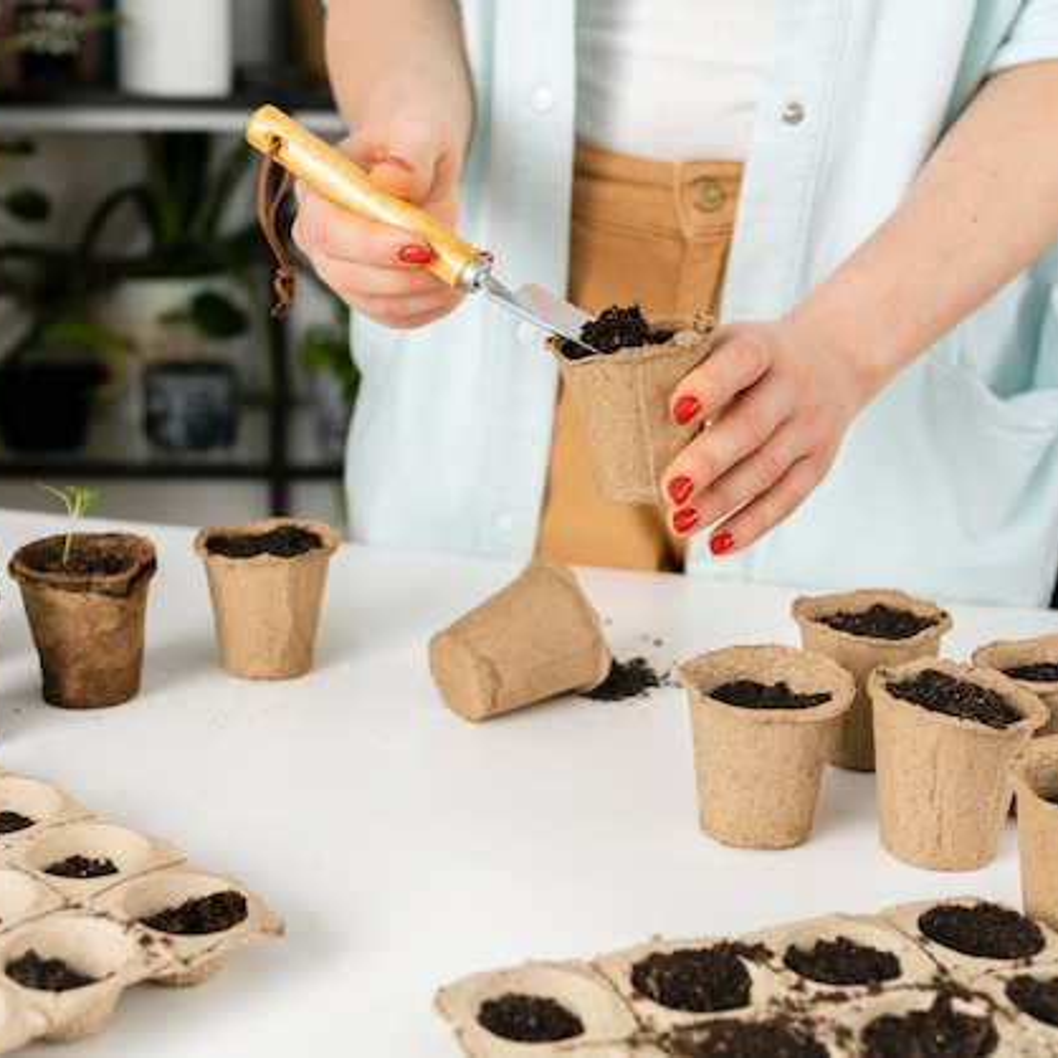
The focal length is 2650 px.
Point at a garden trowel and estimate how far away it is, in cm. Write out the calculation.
Location: (408, 218)
Edge pixels: (251, 120), (596, 350)
Span in pixels = √((596 - 251)² + (350 - 120)²) = 415 px
Real span ≈ 19.0 cm
Depth = focal length × real span / span in pixels = 2650 × 19.0 / 415 = 121.3 cm
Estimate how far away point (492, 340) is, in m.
1.473
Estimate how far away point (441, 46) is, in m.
1.443
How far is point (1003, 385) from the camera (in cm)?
148.4
